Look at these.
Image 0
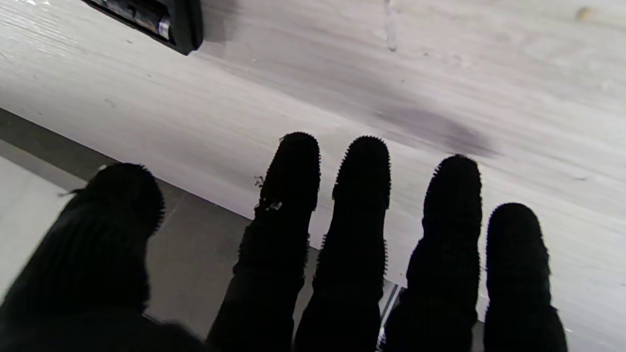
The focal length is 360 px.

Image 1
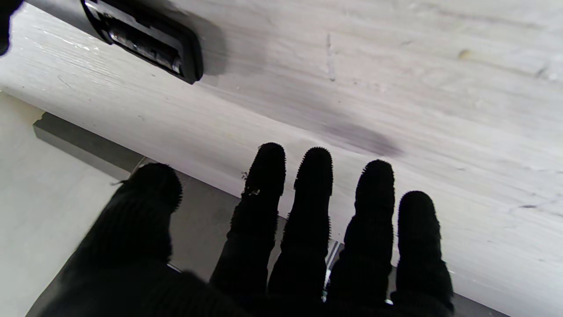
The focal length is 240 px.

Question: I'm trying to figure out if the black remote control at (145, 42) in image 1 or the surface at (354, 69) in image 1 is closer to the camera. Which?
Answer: The surface at (354, 69) in image 1

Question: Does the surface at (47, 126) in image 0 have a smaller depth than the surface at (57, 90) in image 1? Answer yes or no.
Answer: No

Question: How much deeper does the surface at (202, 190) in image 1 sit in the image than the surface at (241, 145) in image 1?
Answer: About 24.4cm

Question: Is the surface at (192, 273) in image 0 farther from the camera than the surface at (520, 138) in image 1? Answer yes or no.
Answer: Yes

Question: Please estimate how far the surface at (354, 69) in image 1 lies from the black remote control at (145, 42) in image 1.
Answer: About 10.5cm

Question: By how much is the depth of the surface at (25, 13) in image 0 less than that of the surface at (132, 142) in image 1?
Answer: 20.5cm

